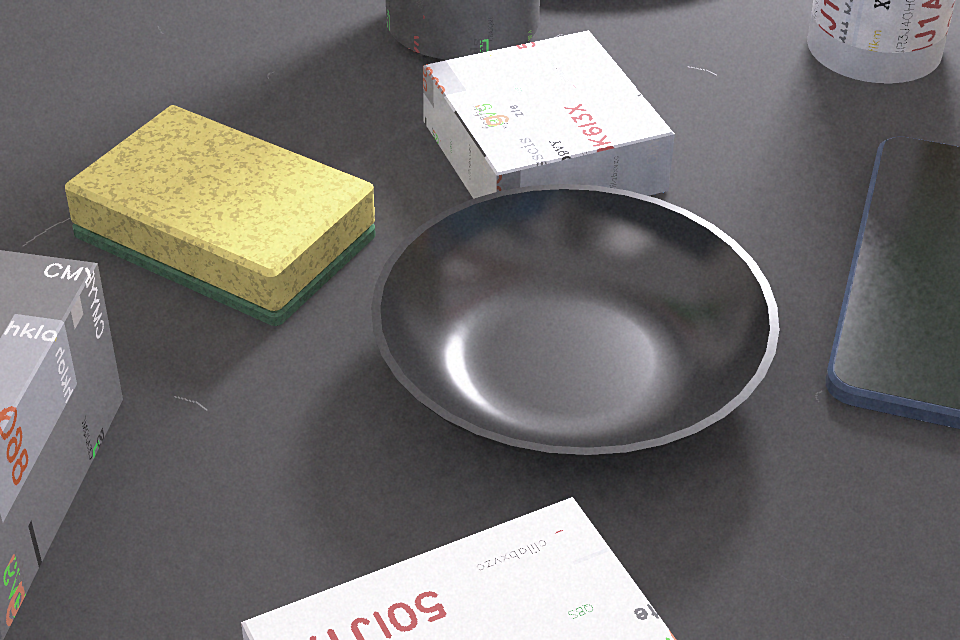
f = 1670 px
### what length is the sponge located at (223, 213)
Measure in cm.
9.8

### Let me know the depth of the box located at (546, 119). Measure in cm.
62.4

